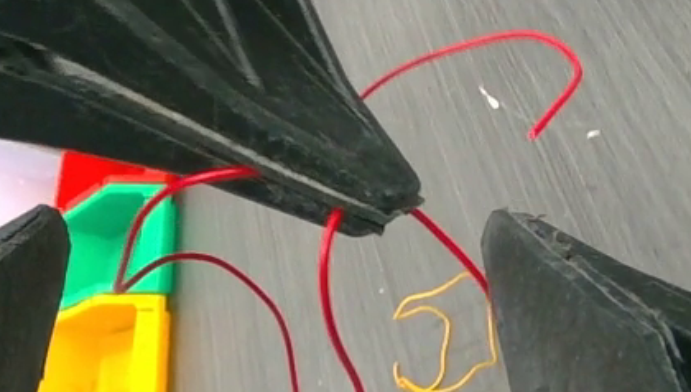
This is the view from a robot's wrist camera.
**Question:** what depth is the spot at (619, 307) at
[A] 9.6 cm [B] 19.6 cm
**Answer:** [A] 9.6 cm

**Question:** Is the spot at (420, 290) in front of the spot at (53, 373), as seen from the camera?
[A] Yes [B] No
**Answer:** [A] Yes

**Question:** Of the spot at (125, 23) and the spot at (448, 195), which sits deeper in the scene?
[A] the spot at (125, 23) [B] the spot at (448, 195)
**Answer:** [B] the spot at (448, 195)

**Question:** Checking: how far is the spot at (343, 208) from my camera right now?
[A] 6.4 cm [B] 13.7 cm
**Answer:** [B] 13.7 cm

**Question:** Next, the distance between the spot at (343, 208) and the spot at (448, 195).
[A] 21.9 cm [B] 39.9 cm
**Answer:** [B] 39.9 cm

